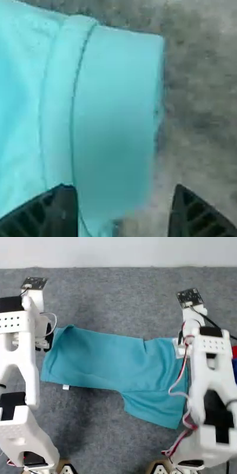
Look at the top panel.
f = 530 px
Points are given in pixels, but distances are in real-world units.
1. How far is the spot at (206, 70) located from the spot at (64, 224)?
3.1 inches
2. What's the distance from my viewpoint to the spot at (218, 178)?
7.0 inches
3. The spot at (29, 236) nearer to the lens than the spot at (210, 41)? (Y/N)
Y
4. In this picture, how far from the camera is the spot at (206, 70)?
6.9 inches
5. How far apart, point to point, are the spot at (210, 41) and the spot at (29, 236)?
3.7 inches
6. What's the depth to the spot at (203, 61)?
6.9 inches
